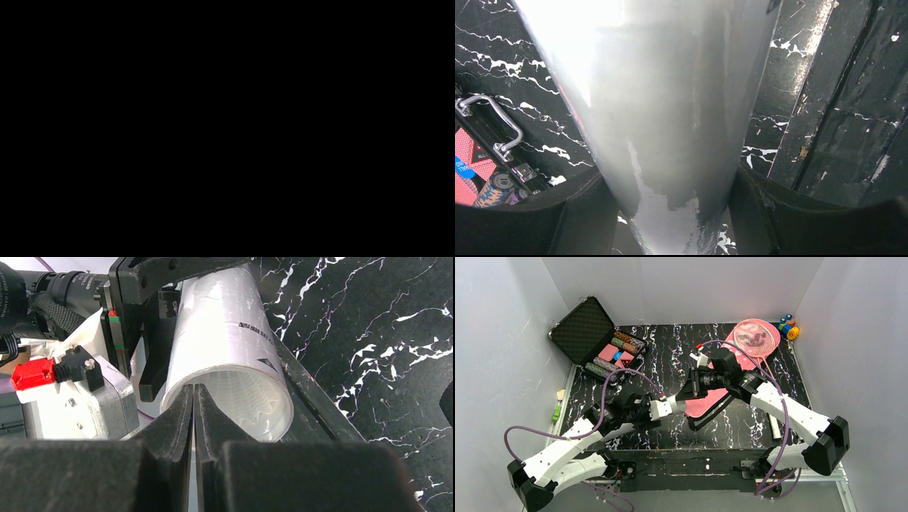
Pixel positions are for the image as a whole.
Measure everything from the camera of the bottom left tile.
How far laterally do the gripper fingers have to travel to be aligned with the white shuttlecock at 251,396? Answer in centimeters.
Close to 3.4 centimeters right.
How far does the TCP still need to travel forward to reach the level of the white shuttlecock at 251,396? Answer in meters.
Approx. 0.011 meters.
